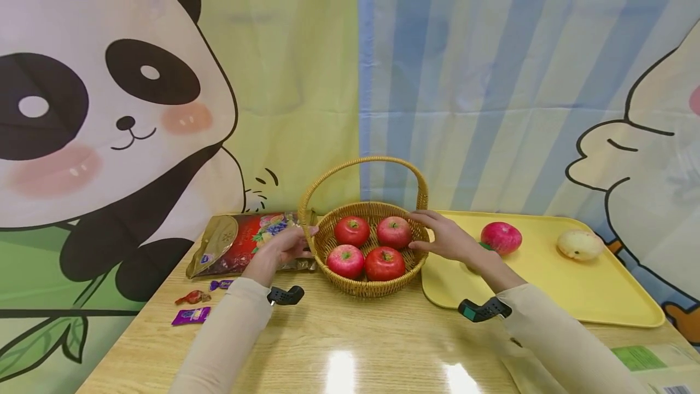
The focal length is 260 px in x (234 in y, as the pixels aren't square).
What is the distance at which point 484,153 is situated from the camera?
0.598 metres

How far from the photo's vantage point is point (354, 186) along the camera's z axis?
2.146ft

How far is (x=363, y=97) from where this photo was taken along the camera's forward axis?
505 millimetres

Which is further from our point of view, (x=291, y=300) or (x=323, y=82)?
(x=323, y=82)

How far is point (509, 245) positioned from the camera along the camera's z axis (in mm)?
544

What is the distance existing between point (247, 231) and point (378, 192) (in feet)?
1.122

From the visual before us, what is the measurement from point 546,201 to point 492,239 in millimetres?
231

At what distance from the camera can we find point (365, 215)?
0.663 m

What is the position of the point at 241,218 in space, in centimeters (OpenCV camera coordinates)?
(-29.3, 6.2, 67.2)

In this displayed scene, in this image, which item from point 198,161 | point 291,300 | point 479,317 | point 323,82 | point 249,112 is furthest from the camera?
point 198,161

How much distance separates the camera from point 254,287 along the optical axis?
1.297ft

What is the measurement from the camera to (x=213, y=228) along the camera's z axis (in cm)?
65.4

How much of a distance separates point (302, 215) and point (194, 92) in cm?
36.5

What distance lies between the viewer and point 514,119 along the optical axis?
0.545 m

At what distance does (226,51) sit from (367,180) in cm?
40.7

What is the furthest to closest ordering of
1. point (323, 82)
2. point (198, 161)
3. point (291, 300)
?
point (198, 161) > point (323, 82) > point (291, 300)

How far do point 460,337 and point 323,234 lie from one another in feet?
1.140

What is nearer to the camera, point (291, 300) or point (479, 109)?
point (291, 300)

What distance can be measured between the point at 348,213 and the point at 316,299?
237 millimetres

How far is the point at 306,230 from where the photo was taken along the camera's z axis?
0.467m

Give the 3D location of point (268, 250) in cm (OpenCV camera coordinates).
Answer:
(-15.7, 10.9, 47.5)

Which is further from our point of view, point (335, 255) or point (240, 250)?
point (240, 250)

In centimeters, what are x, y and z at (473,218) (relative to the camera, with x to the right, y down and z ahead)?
(30.9, 5.9, 65.7)
